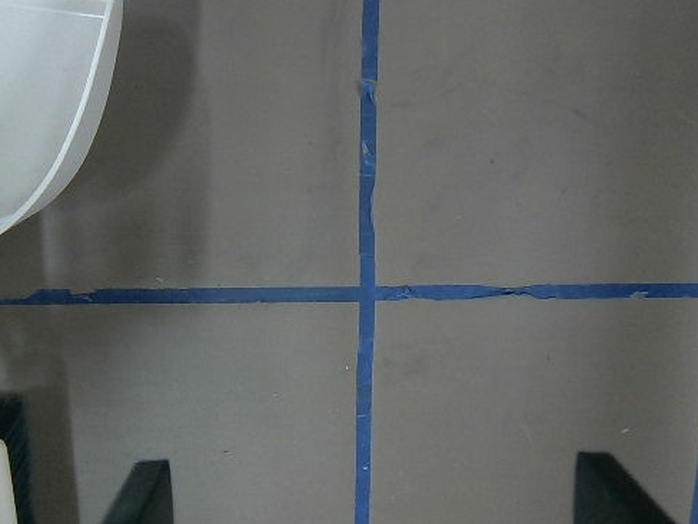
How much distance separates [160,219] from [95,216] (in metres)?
0.04

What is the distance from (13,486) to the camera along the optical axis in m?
0.43

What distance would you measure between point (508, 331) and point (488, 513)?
0.13 m

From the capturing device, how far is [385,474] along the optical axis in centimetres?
46.5

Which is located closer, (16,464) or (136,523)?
(136,523)

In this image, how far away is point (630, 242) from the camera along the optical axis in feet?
1.44

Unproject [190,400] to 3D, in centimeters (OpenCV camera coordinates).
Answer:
(-10.5, 9.2, 44.4)

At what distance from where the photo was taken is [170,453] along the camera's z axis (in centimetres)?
45.2

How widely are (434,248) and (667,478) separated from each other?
0.774 feet

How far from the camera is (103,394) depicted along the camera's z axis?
0.44 meters

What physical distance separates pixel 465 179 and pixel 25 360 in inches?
12.14

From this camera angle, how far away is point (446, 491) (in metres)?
0.47

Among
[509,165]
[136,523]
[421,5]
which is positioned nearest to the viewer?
[136,523]

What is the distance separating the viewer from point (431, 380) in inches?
17.77

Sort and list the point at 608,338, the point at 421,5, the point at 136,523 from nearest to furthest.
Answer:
the point at 136,523 < the point at 421,5 < the point at 608,338

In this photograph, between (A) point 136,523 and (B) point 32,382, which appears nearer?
(A) point 136,523

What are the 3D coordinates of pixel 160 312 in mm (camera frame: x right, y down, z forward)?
(-122, 33, 429)

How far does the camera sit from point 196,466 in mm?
455

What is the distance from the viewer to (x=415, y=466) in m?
0.47

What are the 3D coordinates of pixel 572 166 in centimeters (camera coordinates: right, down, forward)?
(14.1, -6.0, 42.3)

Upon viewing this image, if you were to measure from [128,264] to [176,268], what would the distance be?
31 mm

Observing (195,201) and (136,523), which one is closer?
(136,523)

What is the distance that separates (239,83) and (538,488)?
13.37 inches
